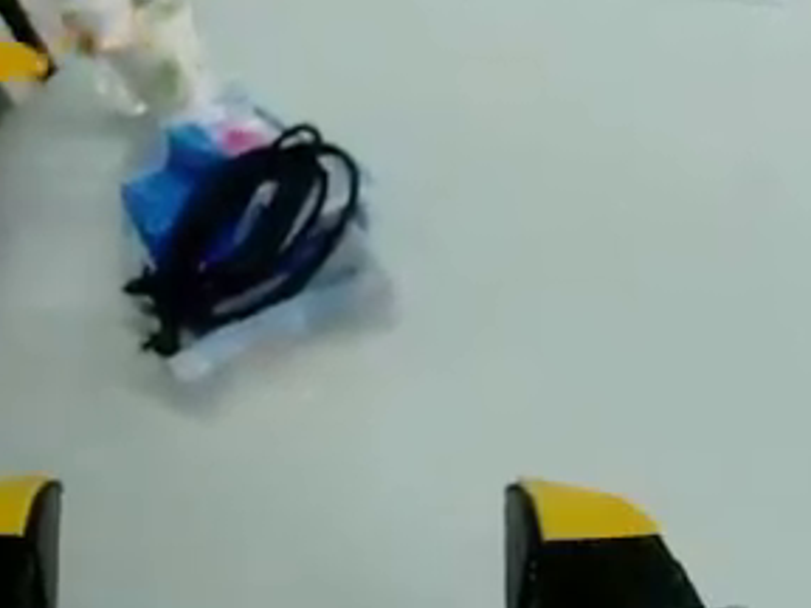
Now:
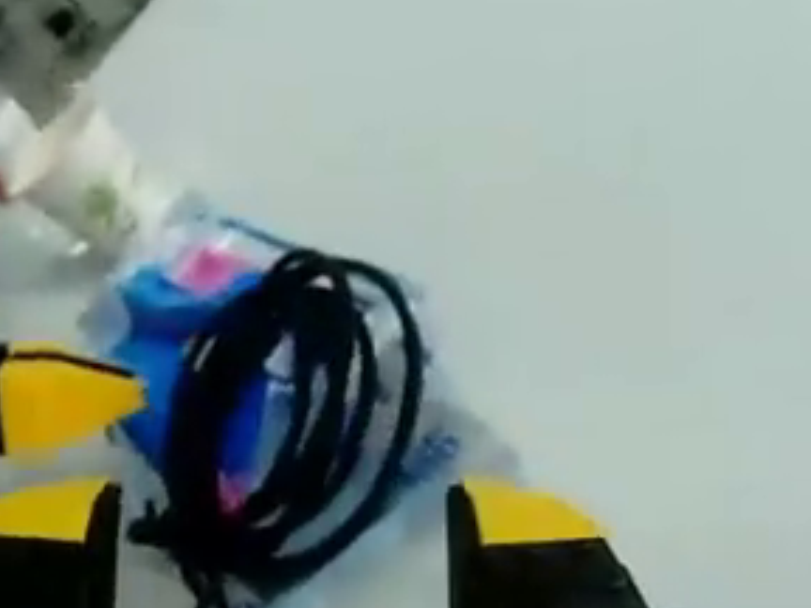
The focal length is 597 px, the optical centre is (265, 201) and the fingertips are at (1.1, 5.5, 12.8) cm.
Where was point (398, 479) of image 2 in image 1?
[308, 282]
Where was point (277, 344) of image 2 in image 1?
[260, 185]
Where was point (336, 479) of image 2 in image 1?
[272, 266]
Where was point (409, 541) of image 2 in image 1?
[313, 332]
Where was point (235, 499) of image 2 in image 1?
[203, 275]
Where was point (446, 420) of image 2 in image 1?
[356, 259]
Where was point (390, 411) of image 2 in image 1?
[322, 248]
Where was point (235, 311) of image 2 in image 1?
[241, 161]
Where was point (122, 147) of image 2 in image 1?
[195, 40]
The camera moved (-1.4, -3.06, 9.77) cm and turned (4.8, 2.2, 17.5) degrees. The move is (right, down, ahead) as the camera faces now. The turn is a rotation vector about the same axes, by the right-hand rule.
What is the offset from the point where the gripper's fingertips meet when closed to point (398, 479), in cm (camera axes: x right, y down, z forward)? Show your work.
Same point in image 1: (308, 282)
Lens distortion: too large to triangulate
Estimated depth ≈ 15.4 cm
Right of the camera ≈ 3.8 cm
Down from the camera ≈ 7.9 cm
From the fingertips = (right, down, depth) - fingertips = (3.8, 7.9, 15.4) - (1.1, 5.5, 12.8) = (2.7, 2.4, 2.6) cm
Between the fingers? no
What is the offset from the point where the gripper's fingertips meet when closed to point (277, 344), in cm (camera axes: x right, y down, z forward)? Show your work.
Same point in image 1: (260, 185)
Lens distortion: small
With the camera's turn undone = (260, 185) rotated by (-4.8, -2.2, -17.5) degrees = (240, 240)
Parallax in y = 240 - 344 = -104 px
Pixels from centre = 240 - 201 = 39 px
Depth = (focal length · move down - pixels from centre · move ahead) / parallax = (597 · (-3.06) - 39 · 9.77) / (-104) = (-1826.82 - 381.03) / (-104) = -2207.85 / (-104) = 21.2 cm
Right of the camera = (x - centre x) · depth / focal length = (277 - 265) · 21.2 / 597 = 0.4 cm
Down from the camera = (y - centre y) · depth / focal length = (344 - 201) · 21.2 / 597 = 5.1 cm
From the fingertips = (right, down, depth) - fingertips = (0.4, 5.1, 21.2) - (1.1, 5.5, 12.8) = (-0.7, -0.4, 8.4) cm
Between the fingers? no
